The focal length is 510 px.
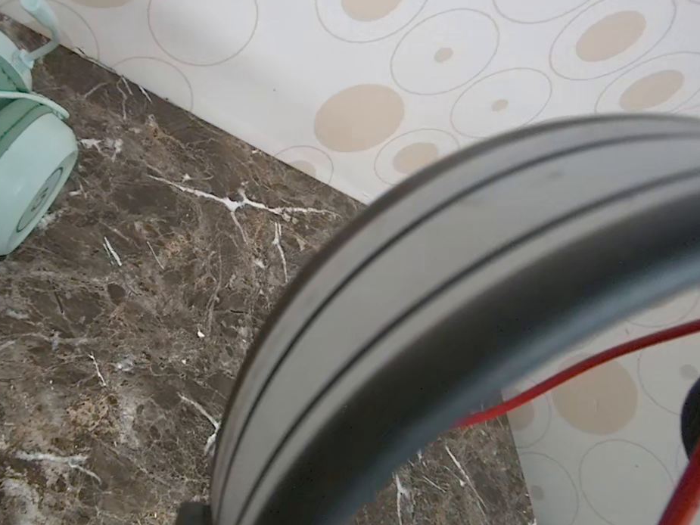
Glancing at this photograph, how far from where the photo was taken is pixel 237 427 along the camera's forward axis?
0.259ft

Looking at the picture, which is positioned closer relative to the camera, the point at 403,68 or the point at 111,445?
the point at 111,445

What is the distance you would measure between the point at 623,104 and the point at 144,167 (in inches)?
21.57

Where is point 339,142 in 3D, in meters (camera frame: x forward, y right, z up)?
(0.640, -0.018, 0.139)

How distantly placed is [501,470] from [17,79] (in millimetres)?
711

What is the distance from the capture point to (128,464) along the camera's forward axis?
34.5 cm

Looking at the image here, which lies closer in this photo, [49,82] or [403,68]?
[49,82]

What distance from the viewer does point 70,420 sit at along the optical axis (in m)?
0.322

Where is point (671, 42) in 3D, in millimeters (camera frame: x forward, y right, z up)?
(598, 309, 208)

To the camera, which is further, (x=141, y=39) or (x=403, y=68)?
(x=403, y=68)

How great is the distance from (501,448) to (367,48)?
52.9cm

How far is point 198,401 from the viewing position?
41.3cm

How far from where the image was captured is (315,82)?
0.551 m

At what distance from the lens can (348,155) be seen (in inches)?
26.18

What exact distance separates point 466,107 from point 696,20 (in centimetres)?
20.8

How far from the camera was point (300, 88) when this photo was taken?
0.555 meters

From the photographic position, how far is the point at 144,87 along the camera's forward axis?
49.0cm

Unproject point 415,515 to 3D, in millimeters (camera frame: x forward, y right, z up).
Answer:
(577, 61, -248)

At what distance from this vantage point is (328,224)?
2.159 feet

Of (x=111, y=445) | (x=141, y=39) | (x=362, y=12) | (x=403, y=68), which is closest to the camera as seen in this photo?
(x=111, y=445)

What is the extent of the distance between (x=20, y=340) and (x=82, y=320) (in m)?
0.049

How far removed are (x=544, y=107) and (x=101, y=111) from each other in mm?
496

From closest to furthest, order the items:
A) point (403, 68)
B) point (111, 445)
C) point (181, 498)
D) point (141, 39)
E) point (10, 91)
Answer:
1. point (10, 91)
2. point (111, 445)
3. point (181, 498)
4. point (141, 39)
5. point (403, 68)
